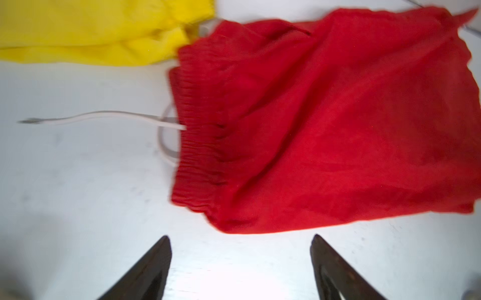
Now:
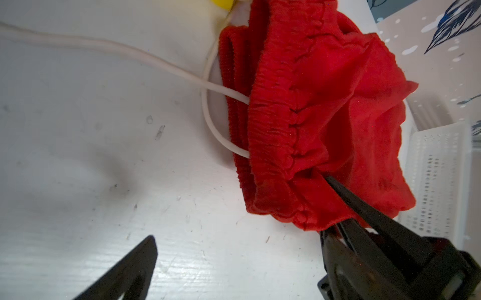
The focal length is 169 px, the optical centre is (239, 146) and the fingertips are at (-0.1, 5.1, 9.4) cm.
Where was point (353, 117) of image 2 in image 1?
[327, 97]
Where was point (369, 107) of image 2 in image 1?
[364, 75]
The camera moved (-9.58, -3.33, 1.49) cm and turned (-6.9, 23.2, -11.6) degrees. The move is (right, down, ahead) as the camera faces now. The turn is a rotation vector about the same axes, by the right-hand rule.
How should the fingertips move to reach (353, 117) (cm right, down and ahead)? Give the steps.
Match in image 1: (327, 97)
Lens distortion: small
Corrected for the turn = (327, 97) rotated by (6.9, -23.2, 11.6) degrees = (263, 92)
Shift in x = 263 - 353 = -90 px
Pixels from centre = 263 - 239 = 24 px
Depth = (focal length × move right - pixels from centre × move ahead) / shift = (169 × (-9.58) - 24 × 1.49) / (-90) = (-1619.02 - 35.76) / (-90) = -1654.78 / (-90) = 18.4 cm
Right of the camera ≈ 12.4 cm
Down from the camera ≈ -3.0 cm
From the fingertips = (right, down, depth) - fingertips = (12.4, -3.0, 18.4) - (-0.1, 5.1, 9.4) = (12.5, -8.1, 9.0) cm
Between the fingers? no
